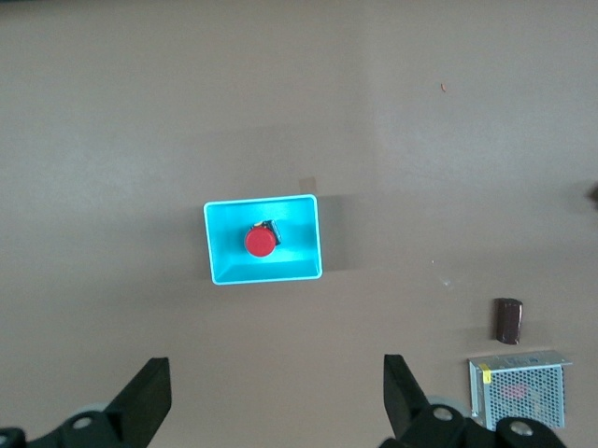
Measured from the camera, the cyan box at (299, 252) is 54 centimetres away.
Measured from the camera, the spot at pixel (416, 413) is 11 centimetres away.
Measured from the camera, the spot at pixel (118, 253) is 55 centimetres away.
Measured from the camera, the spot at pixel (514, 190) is 52 centimetres away.
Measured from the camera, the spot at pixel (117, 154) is 53 centimetres away.
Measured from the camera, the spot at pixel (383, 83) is 50 centimetres away.
